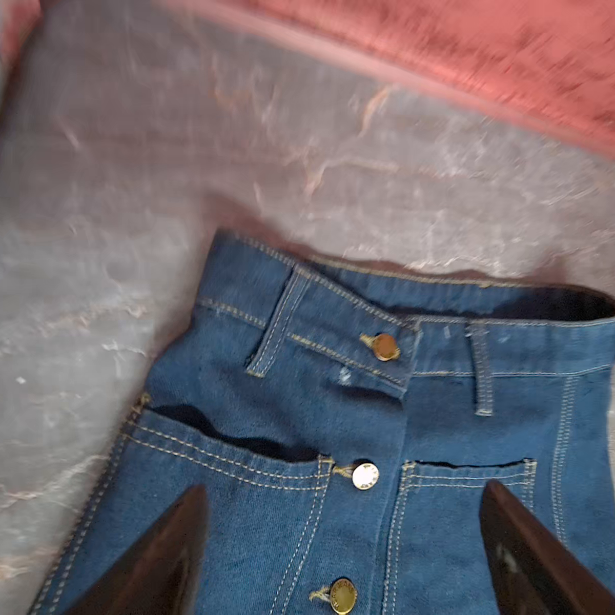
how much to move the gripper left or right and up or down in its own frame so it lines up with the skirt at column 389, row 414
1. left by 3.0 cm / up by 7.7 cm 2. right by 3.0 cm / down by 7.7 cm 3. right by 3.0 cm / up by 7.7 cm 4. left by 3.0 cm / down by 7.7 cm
2
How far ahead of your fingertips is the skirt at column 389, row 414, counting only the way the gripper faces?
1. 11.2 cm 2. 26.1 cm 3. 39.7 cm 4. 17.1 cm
1
